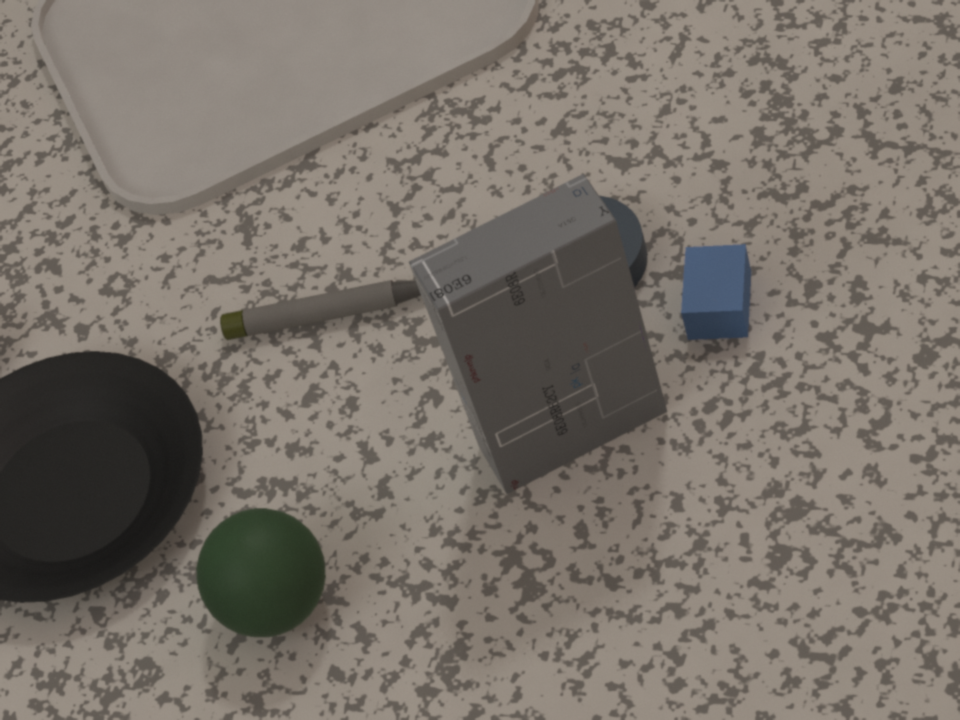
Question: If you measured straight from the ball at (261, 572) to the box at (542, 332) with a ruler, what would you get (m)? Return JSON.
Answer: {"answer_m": 0.19}

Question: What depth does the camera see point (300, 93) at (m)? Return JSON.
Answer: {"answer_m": 1.56}

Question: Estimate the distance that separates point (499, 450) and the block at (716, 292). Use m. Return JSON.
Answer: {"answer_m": 0.15}

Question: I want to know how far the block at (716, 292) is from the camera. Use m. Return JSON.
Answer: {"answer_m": 1.38}

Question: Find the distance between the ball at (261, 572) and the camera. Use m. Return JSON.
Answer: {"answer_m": 1.29}

